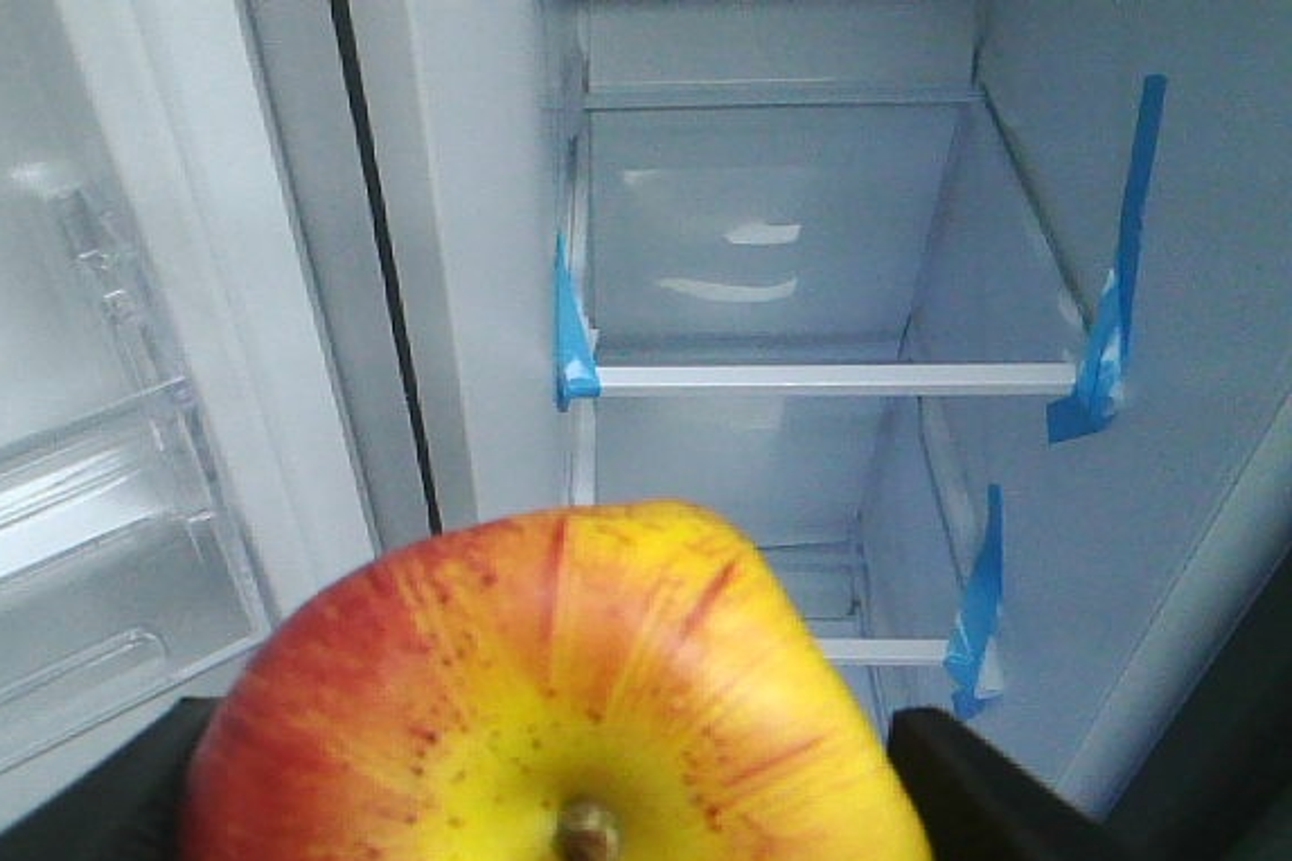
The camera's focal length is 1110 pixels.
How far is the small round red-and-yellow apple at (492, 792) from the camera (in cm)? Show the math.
Physical size ≈ 6.0 cm
Edge pixels: (190, 792), (903, 792)
Size in the image = 903 − 190 = 713 px
Distance from the camera = focal length × physical size / size in the image = 1110 × 6.0 / 713 = 9.3 cm
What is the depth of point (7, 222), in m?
0.261
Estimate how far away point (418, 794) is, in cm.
9.1
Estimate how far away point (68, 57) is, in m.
0.238
